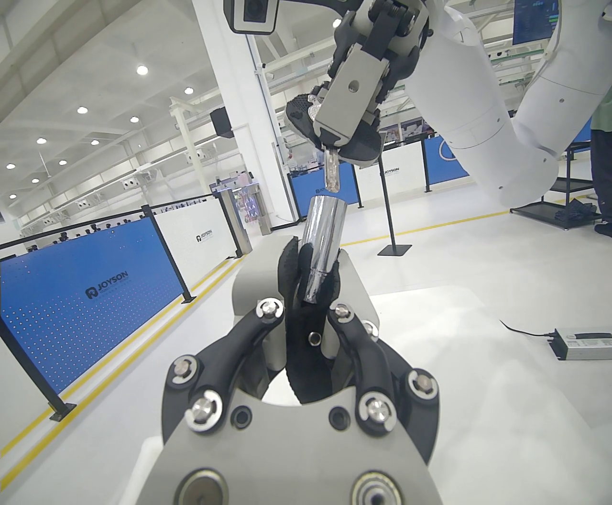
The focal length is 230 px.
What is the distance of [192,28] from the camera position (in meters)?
3.854

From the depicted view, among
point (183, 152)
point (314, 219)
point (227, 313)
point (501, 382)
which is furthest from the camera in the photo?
point (183, 152)

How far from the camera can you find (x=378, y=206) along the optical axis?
15.520 feet

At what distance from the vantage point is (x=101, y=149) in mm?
5217

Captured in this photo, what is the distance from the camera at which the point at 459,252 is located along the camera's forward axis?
6.670ft

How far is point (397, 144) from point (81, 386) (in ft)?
19.487

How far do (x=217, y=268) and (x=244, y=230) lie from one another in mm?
924

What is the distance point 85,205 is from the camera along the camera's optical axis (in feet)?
16.898

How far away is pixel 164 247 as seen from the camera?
8.420 ft

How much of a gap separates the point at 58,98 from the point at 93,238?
4.711 metres

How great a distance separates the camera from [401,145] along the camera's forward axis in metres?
4.612

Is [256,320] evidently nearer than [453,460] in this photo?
Yes

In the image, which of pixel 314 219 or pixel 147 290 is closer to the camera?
pixel 314 219

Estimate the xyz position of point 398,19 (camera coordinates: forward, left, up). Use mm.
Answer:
(105, -53, 119)

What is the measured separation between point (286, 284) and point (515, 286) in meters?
1.948

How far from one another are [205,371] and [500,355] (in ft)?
1.609

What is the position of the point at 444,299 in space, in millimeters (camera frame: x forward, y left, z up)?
(533, -361, -102)

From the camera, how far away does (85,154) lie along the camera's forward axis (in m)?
5.261

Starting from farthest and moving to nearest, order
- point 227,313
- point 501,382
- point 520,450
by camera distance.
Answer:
point 227,313 → point 501,382 → point 520,450

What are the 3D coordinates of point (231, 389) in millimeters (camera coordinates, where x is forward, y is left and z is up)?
(68, 19, -40)

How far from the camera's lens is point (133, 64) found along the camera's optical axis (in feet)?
13.455

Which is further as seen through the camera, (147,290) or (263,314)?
(147,290)

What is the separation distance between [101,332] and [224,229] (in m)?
2.289
